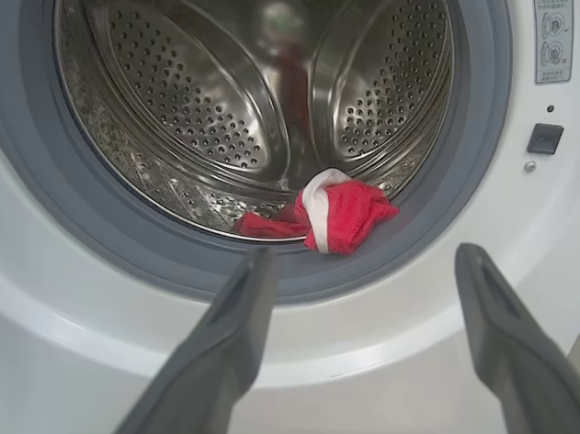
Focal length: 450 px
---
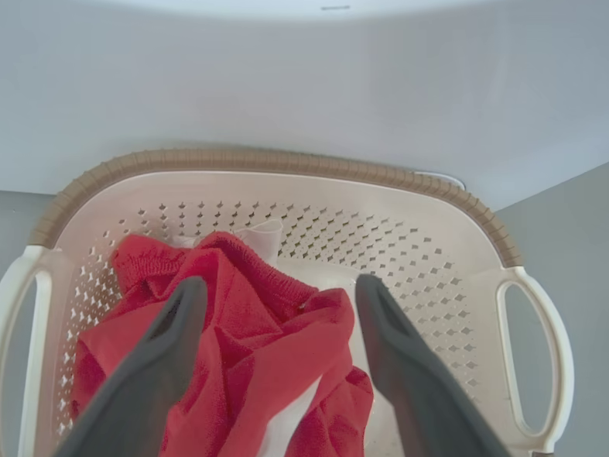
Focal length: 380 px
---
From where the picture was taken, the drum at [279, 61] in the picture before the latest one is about 64 cm away.
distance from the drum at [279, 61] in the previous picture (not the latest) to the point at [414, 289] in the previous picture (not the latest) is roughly 40 cm
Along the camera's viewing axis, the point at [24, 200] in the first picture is 34 cm out.
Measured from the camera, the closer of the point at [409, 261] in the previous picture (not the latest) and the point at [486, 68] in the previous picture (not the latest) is the point at [486, 68] in the previous picture (not the latest).
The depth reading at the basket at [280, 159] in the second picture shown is 24 cm.
